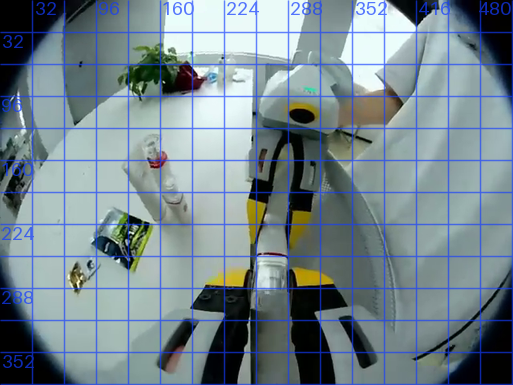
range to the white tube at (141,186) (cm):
21.6
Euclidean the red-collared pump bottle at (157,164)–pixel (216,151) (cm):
25.7
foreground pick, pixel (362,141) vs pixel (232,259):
pixel (232,259)
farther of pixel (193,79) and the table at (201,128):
pixel (193,79)
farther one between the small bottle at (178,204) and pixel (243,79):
pixel (243,79)
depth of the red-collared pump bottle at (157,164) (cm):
26.2
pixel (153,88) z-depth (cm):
68.9
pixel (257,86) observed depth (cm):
200.0
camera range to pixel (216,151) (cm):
50.2
